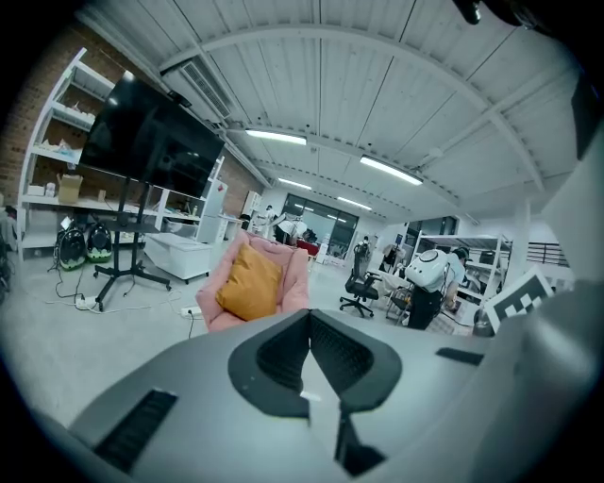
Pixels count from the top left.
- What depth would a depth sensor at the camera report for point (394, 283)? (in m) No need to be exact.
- ~2.5 m
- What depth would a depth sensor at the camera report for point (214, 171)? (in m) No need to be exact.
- ~2.5 m
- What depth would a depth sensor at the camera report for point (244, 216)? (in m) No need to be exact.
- ~4.9 m
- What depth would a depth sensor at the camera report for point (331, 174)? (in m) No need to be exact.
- ~4.0 m
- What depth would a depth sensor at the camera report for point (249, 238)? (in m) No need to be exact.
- ~1.1 m
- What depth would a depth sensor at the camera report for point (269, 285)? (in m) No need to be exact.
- ~0.9 m
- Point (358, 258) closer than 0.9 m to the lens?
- no
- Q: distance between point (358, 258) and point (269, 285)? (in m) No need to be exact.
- ~1.8 m
